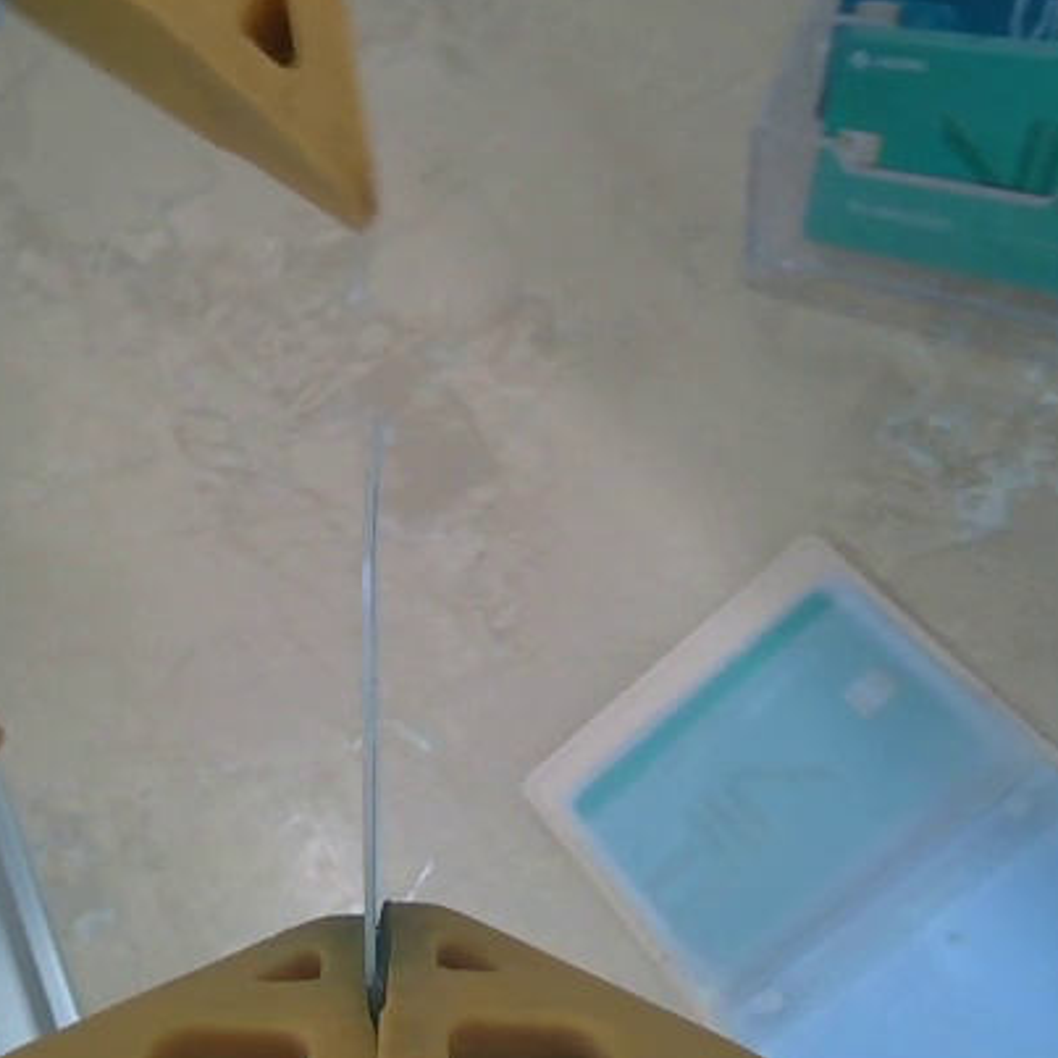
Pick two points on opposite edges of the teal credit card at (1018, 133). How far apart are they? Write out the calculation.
True size ≈ 5.7 cm
Edge pixels: (998, 282), (1031, 43)
Size in pixels = √((1031 − 998)² + (282 − 43)²) = 241 px
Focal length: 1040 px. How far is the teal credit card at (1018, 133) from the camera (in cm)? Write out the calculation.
Distance from the camera = focal length × true size ÷ size in pixels = 1040 × 5.7 ÷ 241 = 24.6 cm
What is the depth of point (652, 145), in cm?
34.7
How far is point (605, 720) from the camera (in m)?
0.288
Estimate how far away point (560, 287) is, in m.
0.344
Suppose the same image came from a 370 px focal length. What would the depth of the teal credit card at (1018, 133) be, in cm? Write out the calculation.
Distance from the camera = focal length × true size ÷ size in pixels = 370 × 5.7 ÷ 241 = 8.8 cm
